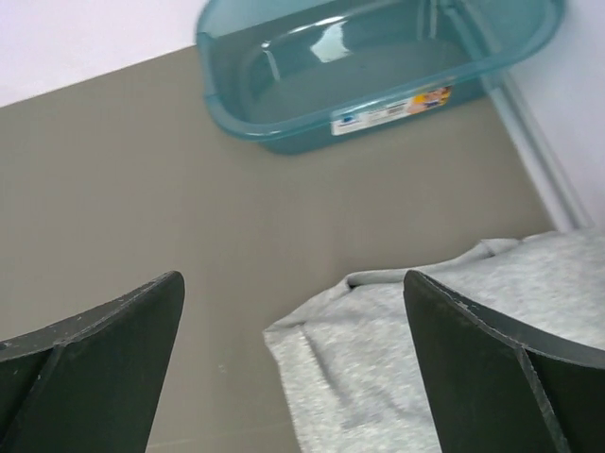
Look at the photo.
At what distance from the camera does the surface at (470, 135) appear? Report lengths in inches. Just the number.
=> 15.9
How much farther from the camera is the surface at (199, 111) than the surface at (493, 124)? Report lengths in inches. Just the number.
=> 3.5
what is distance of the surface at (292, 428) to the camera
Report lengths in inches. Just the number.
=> 13.0
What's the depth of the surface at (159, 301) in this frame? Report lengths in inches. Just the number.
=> 4.8
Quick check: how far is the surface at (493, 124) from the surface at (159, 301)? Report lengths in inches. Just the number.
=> 16.1
